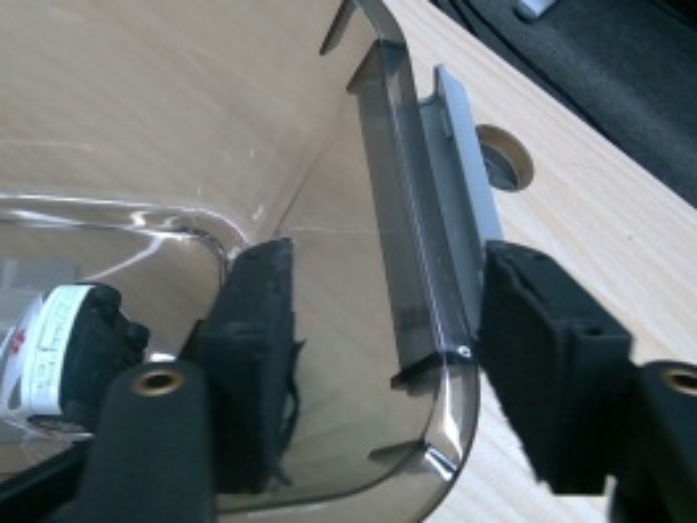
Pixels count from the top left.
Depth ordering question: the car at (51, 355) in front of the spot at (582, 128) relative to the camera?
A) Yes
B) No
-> A) Yes
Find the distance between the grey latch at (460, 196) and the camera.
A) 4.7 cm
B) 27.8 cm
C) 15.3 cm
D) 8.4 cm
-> C) 15.3 cm
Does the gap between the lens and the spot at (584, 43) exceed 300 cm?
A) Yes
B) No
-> B) No
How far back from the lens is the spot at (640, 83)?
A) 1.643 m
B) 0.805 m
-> A) 1.643 m
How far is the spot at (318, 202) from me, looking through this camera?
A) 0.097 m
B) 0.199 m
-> B) 0.199 m
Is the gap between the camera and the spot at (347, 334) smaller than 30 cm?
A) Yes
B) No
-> A) Yes
